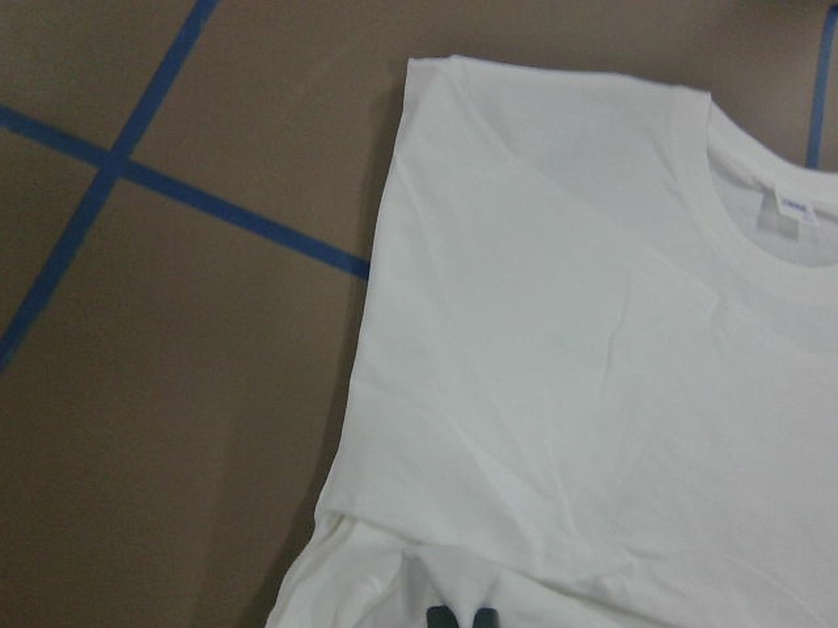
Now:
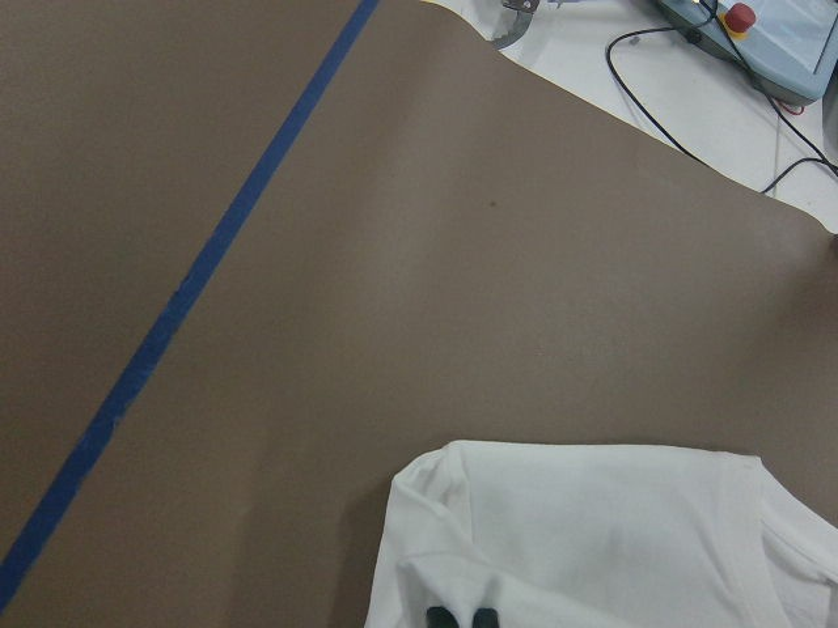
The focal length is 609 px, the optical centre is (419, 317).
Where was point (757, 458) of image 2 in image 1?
[708, 93]
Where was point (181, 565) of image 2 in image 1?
[259, 115]
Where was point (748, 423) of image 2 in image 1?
[701, 69]
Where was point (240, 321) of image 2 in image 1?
out of view
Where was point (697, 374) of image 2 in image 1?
[659, 30]
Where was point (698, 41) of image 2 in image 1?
out of view
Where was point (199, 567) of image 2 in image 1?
[272, 117]
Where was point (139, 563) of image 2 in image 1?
[230, 110]
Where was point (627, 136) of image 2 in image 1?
out of view
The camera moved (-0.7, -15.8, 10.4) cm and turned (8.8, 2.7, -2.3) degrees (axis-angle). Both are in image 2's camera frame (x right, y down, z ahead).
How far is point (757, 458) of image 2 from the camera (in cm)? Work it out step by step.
Same point in image 1: (708, 93)
Lens distortion: small
With the camera's turn undone = (708, 93) rotated by (-8.8, -2.7, 2.3) degrees = (669, 208)
Disparity in y = 208 - 458 = -250 px
Pixels from centre = 208 - 317 = -109 px
Depth = (focal length × move down - pixels from centre × move ahead) / disparity = (609 × (-15.8) - (-109) × 10.4) / (-250) = (-9622.2 - (-1133.6)) / (-250) = -8488.6 / (-250) = 34.0 cm
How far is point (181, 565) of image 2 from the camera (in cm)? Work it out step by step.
Same point in image 1: (259, 115)
Lens distortion: small
With the camera's turn undone = (259, 115) rotated by (-8.8, -2.7, 2.3) degrees = (241, 206)
Disparity in y = 206 - 565 = -359 px
Pixels from centre = 206 - 317 = -111 px
Depth = (focal length × move down - pixels from centre × move ahead) / disparity = (609 × (-15.8) - (-111) × 10.4) / (-359) = (-9622.2 - (-1154.4)) / (-359) = -8467.8 / (-359) = 23.6 cm
